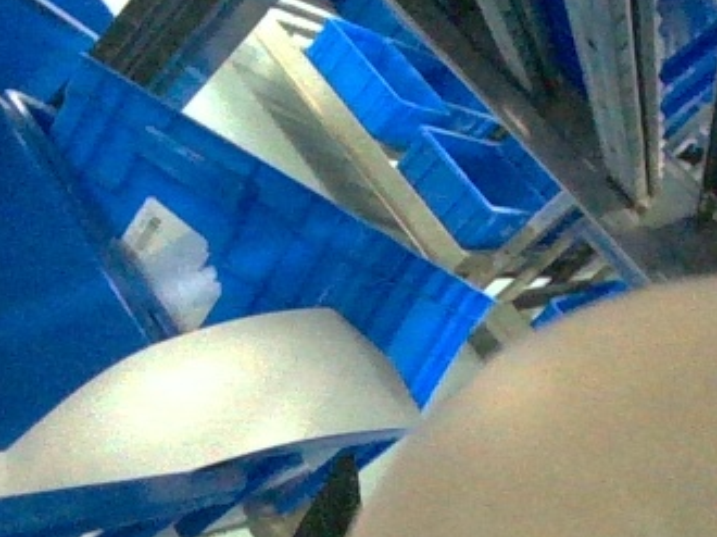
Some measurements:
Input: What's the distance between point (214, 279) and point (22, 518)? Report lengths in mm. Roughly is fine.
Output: 380 millimeters.
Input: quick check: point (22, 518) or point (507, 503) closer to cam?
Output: Point (507, 503).
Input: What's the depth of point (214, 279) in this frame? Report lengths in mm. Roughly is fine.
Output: 686 millimeters.
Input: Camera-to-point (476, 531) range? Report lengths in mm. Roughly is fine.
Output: 65 millimeters.
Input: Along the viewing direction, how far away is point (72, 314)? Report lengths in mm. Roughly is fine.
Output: 605 millimeters.
